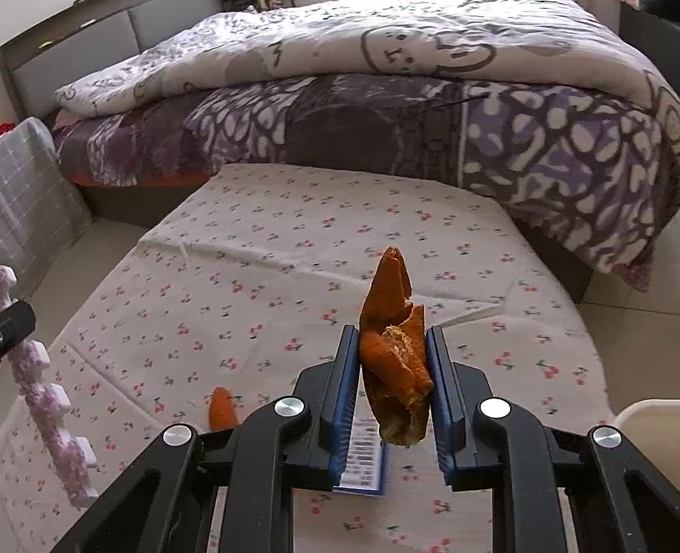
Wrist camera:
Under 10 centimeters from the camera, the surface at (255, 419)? Yep.
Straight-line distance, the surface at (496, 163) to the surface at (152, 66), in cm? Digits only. 149.6
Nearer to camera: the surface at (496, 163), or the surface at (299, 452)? surface at (299, 452)
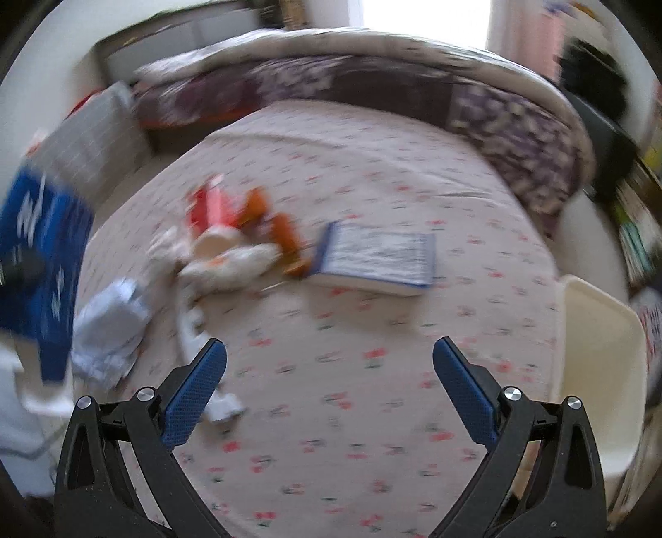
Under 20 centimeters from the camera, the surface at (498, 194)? Nope.
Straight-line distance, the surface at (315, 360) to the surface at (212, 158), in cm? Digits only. 35.3
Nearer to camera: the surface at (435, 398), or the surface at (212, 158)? surface at (435, 398)
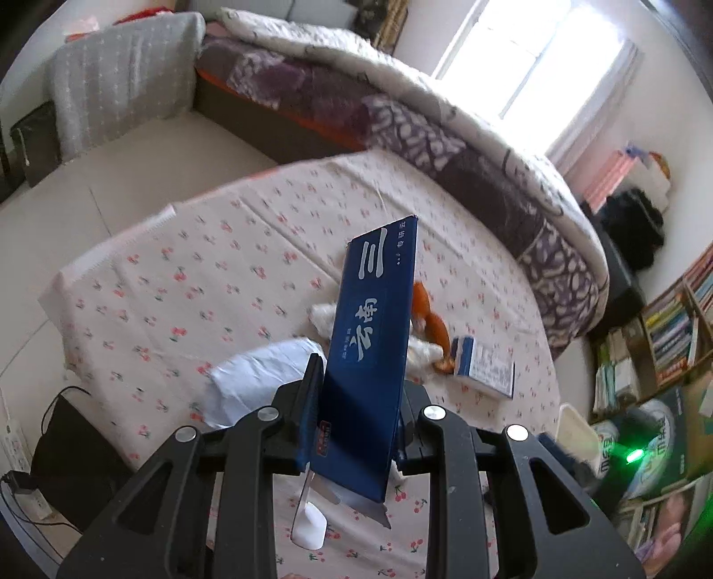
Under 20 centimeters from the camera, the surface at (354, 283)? Yep.
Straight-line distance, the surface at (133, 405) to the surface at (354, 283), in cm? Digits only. 22.2
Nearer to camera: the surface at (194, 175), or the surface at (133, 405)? surface at (133, 405)
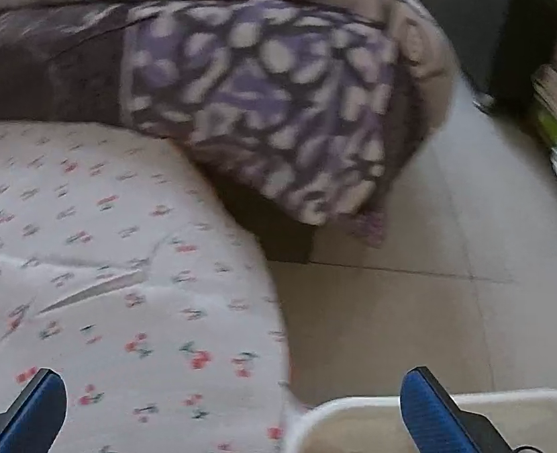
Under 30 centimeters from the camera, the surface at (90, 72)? Nope.
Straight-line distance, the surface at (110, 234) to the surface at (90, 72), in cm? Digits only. 20.2
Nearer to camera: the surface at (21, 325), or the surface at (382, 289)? surface at (21, 325)
